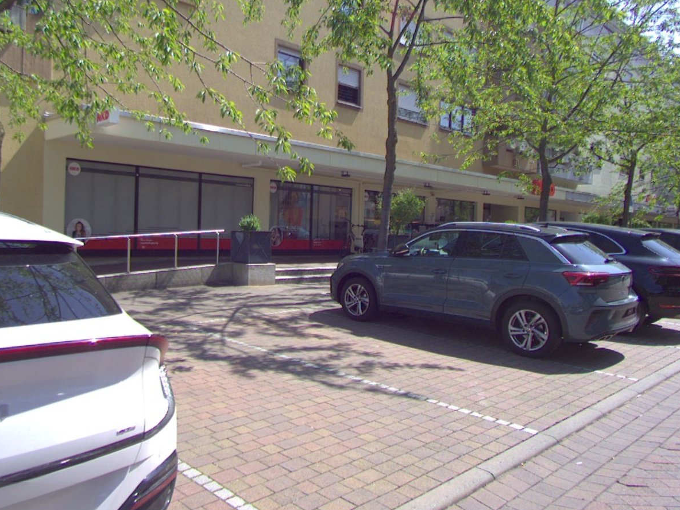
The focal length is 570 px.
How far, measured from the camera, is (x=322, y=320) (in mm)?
8710

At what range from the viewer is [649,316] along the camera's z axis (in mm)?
9159

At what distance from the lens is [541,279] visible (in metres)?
7.14

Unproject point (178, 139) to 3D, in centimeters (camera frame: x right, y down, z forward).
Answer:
(-355, -244, 1212)

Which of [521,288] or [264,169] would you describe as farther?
[264,169]

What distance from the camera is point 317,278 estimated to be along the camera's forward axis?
1373cm

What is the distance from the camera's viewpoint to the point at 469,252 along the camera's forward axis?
7.85 meters

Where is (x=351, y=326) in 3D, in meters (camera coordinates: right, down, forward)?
(0.15, 0.98, 8.31)

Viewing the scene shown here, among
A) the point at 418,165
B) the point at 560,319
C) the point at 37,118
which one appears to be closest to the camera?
the point at 560,319

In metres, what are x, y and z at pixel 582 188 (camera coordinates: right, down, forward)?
(13.64, -3.71, 34.88)

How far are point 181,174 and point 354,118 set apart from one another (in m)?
7.18

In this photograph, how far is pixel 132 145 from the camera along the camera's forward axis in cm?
1294

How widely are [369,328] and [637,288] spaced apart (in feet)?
11.1

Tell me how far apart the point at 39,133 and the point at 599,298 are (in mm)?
11062

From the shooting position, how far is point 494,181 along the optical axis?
2271 cm

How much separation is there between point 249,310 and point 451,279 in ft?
10.5

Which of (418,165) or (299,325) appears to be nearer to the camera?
(299,325)

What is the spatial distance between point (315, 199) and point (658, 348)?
42.2 ft

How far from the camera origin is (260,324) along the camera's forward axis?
8007 millimetres

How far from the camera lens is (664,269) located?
901 centimetres

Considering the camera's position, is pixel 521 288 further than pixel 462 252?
No

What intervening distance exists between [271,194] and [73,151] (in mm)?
7022

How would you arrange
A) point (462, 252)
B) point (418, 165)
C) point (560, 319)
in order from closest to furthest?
1. point (560, 319)
2. point (462, 252)
3. point (418, 165)
